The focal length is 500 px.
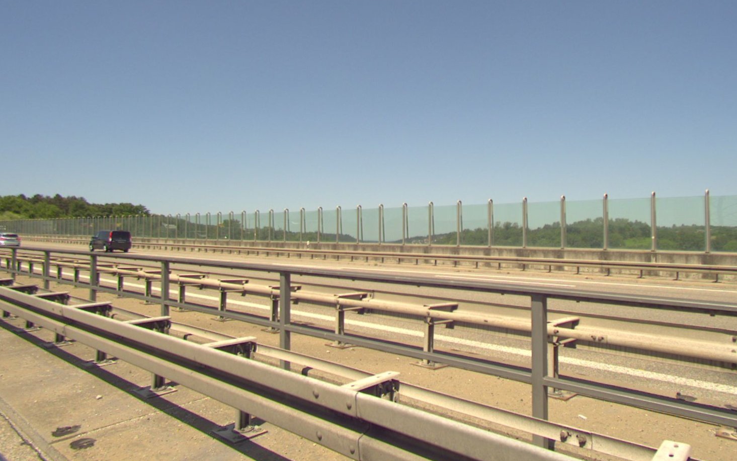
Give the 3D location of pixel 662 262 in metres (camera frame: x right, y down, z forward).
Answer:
(12.31, 1.32, 20.40)

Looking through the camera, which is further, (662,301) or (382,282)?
(382,282)

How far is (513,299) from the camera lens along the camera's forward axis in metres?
12.7

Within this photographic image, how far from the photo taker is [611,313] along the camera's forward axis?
33.7 ft

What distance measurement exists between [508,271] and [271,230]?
2143cm

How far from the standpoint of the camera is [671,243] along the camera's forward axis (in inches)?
802

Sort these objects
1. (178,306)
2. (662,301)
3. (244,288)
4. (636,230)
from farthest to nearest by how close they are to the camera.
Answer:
(636,230) → (662,301) → (178,306) → (244,288)

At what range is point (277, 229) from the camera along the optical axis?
131ft

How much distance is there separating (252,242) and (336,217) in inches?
410

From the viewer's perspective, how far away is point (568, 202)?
23572 millimetres

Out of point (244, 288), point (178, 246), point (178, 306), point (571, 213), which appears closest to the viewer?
point (244, 288)

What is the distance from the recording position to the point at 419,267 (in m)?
27.7

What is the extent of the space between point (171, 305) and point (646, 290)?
48.5 ft

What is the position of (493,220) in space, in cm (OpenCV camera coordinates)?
(662, -50, 2624)

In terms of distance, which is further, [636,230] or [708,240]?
[636,230]

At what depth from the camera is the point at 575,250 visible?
2314cm

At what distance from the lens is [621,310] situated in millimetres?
10934

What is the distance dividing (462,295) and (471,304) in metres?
2.33

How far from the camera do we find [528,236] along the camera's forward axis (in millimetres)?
24770

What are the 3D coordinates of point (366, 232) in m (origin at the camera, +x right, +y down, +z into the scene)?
(-0.07, 0.14, 33.02)

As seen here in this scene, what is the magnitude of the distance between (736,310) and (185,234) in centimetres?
4675

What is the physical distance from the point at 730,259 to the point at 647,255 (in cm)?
296

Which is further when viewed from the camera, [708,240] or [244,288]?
[708,240]
